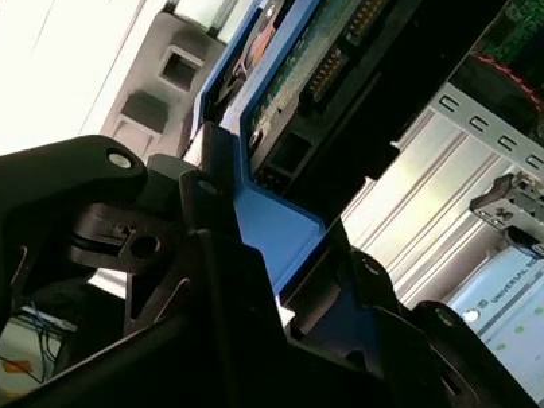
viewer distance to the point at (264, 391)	0.071 metres
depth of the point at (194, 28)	0.429 metres
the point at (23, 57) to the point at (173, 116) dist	0.134 metres
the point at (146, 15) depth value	0.424 metres
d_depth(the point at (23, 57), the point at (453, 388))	0.320 metres
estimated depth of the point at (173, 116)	0.459 metres
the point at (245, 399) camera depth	0.068 metres
